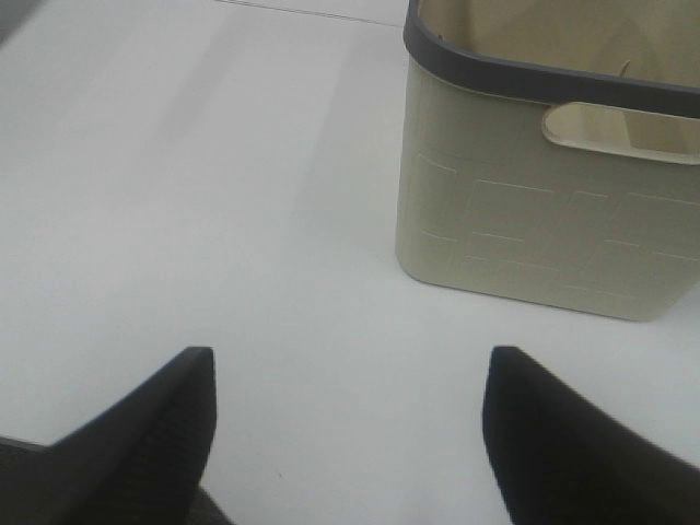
[request] Looking down the gripper's axis, how far ahead of the tips is the beige basket at x=525, y=230? Reply in plain English.
[reply] 211 mm from the fingertips.
[request] What direction, left or right, puts the gripper in line with the beige basket at x=525, y=230? Reply in plain English.
[reply] Right, as far as I can tell.
